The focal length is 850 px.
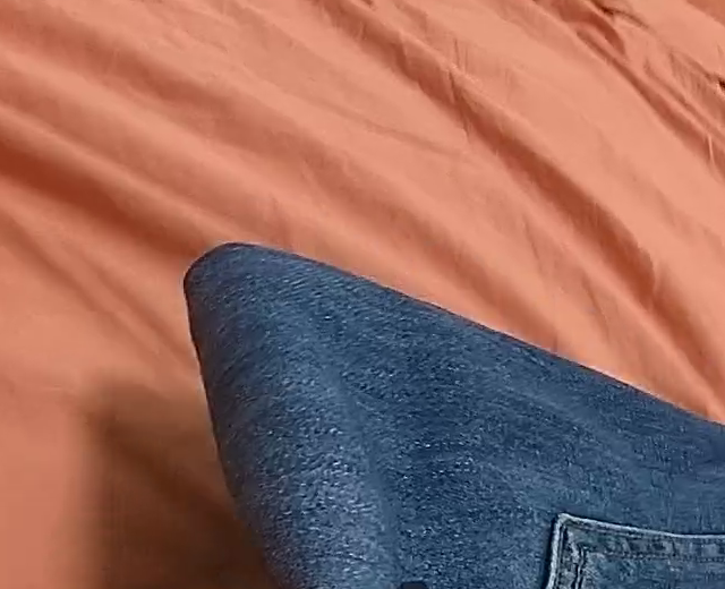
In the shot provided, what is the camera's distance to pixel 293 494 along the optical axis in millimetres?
142

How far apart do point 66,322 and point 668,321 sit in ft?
1.003

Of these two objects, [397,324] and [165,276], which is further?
[165,276]

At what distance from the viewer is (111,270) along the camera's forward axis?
281 millimetres

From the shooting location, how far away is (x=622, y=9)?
33.13 inches

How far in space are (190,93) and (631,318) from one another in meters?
0.236

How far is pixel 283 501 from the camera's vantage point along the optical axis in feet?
0.462

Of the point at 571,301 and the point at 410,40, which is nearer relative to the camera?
the point at 571,301

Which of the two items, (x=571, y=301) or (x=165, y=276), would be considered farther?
(x=571, y=301)

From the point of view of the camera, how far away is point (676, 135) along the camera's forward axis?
65.5cm

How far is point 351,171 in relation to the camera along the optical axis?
0.376 m

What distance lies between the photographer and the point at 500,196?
42.3cm

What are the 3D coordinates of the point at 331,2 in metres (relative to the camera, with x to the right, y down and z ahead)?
(-0.020, -0.189, 0.520)

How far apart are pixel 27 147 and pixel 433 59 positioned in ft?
0.925

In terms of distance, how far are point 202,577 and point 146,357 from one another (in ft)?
0.260

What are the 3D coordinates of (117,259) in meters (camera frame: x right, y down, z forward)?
(-0.086, -0.013, 0.286)

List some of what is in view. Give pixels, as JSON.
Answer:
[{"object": "jeans", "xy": [483, 457]}]

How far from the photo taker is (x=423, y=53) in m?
0.503
